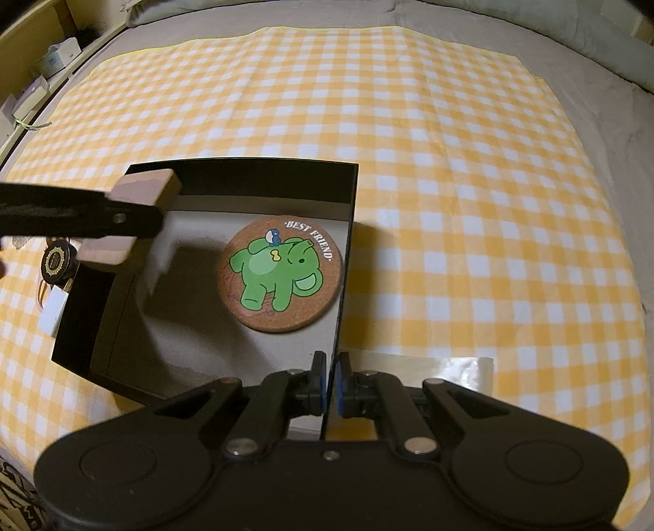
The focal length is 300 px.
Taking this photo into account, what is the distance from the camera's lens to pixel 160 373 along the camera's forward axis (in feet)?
0.672

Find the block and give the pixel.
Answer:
(141, 192)

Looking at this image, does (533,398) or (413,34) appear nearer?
(533,398)

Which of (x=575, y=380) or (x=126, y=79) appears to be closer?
(x=575, y=380)

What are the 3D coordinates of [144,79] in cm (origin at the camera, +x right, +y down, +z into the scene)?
(-35.6, -38.3, 39.1)

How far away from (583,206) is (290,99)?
1.260ft

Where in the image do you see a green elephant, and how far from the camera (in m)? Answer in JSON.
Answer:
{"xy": [282, 274], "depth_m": 0.229}

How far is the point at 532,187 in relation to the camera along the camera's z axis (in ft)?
0.897

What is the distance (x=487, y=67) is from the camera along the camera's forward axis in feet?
1.255

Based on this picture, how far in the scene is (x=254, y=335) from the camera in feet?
0.712

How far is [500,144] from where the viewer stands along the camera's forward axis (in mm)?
302

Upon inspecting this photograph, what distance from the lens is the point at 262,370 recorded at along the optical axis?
20.8cm

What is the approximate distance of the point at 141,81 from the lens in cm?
38.8

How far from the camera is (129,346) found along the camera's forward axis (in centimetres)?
21.2

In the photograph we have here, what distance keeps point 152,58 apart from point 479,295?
0.715 meters

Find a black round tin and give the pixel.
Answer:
(59, 262)

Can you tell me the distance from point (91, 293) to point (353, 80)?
39.1cm

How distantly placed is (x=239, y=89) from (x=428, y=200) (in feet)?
1.003

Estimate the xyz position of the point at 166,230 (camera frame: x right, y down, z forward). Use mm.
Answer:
(-158, -49, 253)
